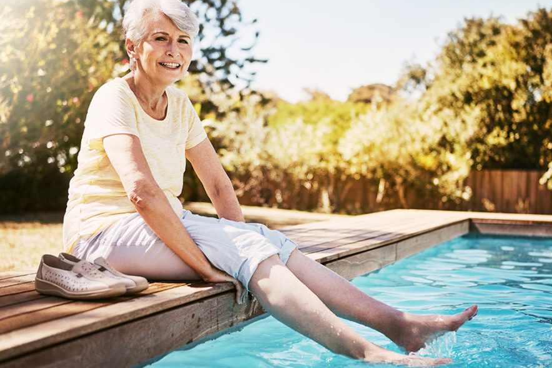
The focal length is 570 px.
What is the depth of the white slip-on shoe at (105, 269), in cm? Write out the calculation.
Opposite edges: (62, 252), (144, 290)
Actual size across the line of sight ≈ 33.2 cm
Size in pixels = √((144 - 62)² + (290 - 252)²) = 90 px
Depth = focal length · actual size / size in pixels = 570 · 33.2 / 90 = 210.3 cm
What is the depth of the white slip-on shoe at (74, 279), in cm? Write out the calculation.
Opposite edges: (36, 273), (125, 287)
Actual size across the line of sight ≈ 32.4 cm
Size in pixels = √((125 - 36)² + (287 - 273)²) = 90 px
Depth = focal length · actual size / size in pixels = 570 · 32.4 / 90 = 205.2 cm
